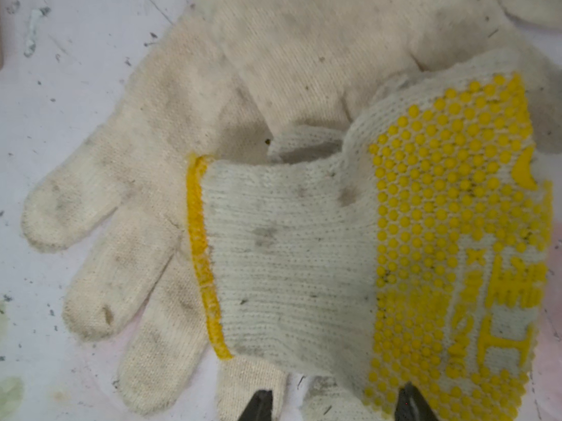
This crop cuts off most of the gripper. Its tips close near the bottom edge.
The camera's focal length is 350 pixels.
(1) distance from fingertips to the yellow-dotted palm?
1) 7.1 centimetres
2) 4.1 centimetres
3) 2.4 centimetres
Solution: 2
